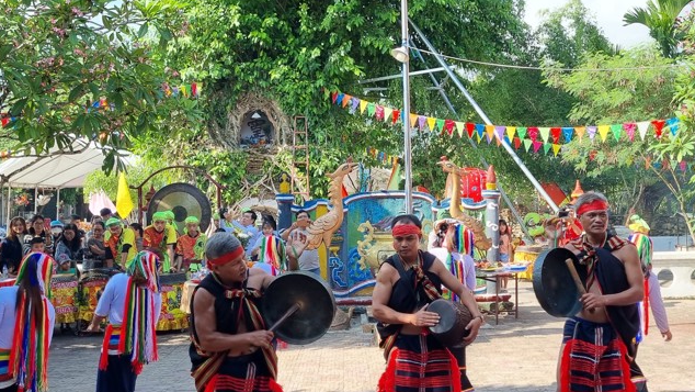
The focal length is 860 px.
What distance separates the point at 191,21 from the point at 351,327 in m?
9.14

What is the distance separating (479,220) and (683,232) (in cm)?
2846

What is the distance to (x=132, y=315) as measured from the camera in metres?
7.03

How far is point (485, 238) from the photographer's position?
14063 mm

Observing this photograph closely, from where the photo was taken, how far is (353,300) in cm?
1353

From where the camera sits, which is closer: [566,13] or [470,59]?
[470,59]

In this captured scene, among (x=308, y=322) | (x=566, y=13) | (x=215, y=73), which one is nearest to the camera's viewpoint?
(x=308, y=322)

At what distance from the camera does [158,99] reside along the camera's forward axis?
12142 mm

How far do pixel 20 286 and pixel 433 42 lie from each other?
54.5 feet

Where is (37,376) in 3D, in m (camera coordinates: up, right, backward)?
(-1.17, -2.01, -5.68)

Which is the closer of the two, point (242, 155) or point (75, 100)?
point (75, 100)

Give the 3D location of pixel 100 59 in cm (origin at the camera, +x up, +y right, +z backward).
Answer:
(179, -325, -1152)

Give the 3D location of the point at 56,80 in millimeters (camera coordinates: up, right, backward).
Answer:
(1491, -3765, -11371)

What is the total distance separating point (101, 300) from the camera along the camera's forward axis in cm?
719

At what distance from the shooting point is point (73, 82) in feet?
37.5

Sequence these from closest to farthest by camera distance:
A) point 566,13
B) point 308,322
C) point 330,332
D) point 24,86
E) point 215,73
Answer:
point 308,322 < point 24,86 < point 330,332 < point 215,73 < point 566,13

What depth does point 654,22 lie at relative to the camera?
25228 mm

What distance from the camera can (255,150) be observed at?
2149cm

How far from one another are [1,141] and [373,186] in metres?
11.7

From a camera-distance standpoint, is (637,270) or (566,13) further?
(566,13)

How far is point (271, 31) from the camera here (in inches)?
806

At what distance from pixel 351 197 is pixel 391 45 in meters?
6.74

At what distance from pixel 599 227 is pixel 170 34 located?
7631mm
